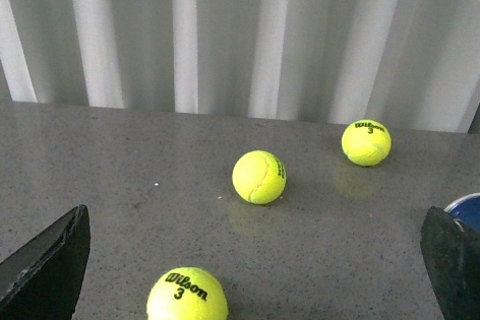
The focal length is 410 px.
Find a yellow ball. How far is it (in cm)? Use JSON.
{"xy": [187, 302], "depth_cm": 32.2}
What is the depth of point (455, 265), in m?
0.087
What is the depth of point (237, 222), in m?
0.483
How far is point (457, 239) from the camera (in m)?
0.086
